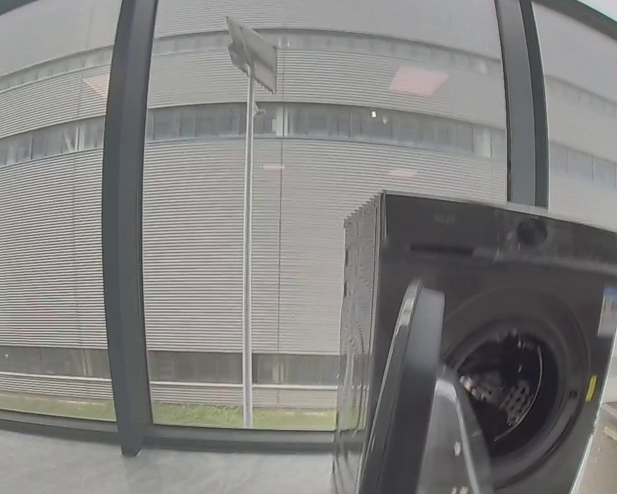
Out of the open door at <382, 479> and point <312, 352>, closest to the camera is the open door at <382, 479>.
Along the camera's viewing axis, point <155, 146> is 1.2 m out.
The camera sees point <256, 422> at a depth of 1.2 m.
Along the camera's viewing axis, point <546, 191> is 1.2 m out.
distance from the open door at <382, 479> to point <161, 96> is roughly 1.4 m
